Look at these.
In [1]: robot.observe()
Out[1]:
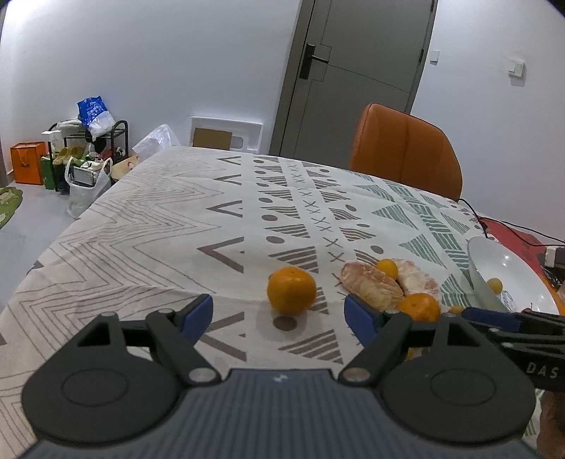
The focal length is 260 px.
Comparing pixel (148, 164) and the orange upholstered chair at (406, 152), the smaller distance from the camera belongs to pixel (148, 164).
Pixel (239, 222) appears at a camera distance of 11 inches.
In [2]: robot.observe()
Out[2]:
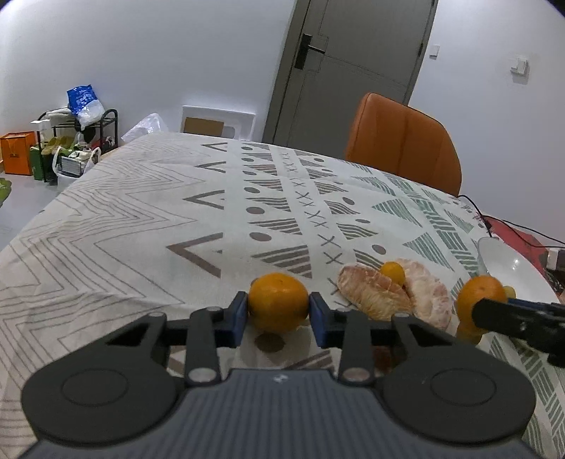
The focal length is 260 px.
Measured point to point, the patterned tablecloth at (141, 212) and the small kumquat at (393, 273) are 9 inches apart.
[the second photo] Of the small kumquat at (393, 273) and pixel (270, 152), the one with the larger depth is pixel (270, 152).
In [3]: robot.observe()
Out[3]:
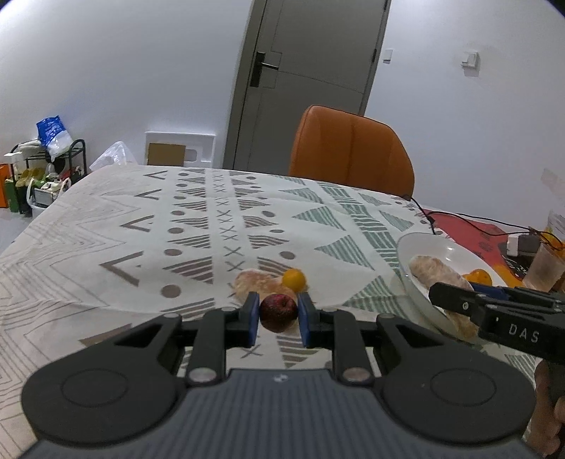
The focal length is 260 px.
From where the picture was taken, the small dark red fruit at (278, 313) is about 5 inches away.
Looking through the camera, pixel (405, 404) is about 2 inches away.
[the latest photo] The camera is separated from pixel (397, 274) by 12 inches.
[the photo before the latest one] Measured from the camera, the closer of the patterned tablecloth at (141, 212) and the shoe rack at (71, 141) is the patterned tablecloth.
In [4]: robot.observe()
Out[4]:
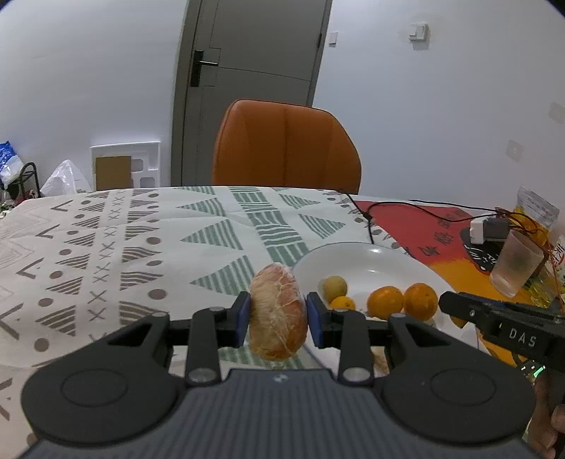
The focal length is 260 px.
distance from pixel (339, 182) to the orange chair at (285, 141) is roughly 8 inches
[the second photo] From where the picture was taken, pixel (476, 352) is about 2 inches away.
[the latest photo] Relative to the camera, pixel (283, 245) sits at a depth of 14 inches.
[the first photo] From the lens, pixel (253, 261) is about 9 inches away.
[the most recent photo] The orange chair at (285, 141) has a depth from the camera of 30 inches.
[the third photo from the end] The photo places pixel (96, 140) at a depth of 52 inches.
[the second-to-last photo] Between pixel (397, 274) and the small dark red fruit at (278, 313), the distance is 9 inches.
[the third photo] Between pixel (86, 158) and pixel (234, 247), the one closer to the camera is pixel (234, 247).
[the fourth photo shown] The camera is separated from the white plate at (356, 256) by 12 inches.
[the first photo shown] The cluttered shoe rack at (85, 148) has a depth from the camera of 55 inches.
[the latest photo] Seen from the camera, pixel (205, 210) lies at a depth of 15 inches.
